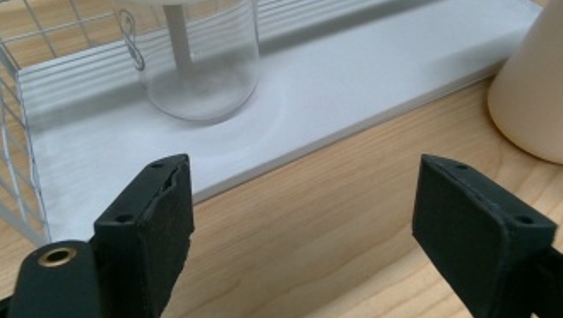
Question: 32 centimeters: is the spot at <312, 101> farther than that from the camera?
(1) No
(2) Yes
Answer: (1) No

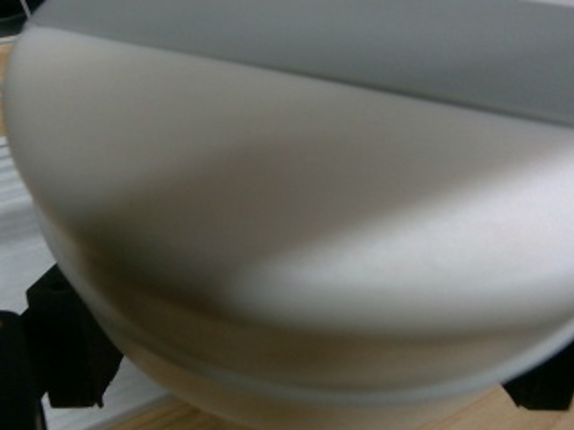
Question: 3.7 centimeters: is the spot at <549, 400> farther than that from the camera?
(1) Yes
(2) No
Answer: (1) Yes

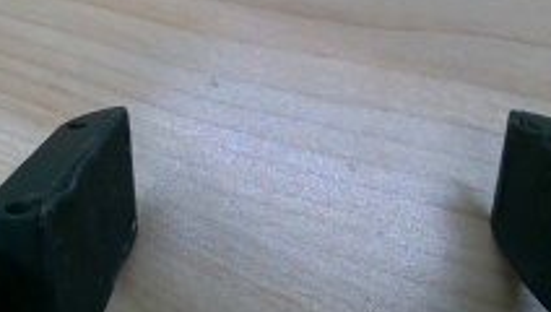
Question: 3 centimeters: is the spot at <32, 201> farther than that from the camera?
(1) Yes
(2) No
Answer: (1) Yes

